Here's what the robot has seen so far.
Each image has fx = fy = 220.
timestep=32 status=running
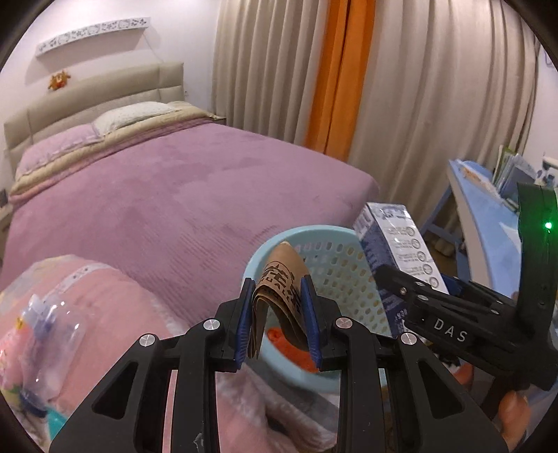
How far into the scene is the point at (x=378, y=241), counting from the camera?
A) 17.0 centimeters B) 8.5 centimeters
A)
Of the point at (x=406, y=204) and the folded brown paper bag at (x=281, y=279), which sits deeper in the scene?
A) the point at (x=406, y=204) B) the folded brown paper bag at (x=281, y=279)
A)
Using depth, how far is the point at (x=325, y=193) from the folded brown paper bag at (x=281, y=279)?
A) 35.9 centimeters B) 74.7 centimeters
B)
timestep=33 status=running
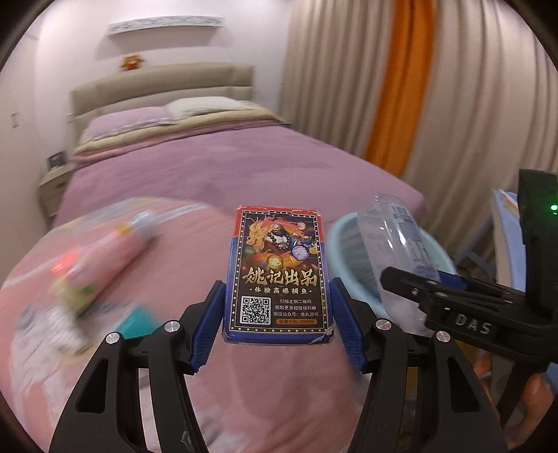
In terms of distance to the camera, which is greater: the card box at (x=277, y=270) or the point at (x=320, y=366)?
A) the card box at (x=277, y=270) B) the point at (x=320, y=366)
B)
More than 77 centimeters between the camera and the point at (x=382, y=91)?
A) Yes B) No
A)
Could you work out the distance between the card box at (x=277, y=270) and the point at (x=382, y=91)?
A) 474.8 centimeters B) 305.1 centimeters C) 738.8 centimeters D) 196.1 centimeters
D)
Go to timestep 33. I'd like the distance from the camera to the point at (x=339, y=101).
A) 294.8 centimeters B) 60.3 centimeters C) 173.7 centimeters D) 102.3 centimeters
C)
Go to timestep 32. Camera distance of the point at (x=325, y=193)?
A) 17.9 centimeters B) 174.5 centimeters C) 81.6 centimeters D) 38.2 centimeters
C)
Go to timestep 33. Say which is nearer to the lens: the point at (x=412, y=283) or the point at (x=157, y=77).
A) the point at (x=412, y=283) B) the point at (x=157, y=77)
A)
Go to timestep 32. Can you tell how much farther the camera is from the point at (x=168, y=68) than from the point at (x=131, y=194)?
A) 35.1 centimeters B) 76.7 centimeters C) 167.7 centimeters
B)
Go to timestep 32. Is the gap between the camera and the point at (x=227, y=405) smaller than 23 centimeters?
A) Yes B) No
A)
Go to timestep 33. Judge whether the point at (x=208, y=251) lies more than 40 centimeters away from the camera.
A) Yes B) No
B)
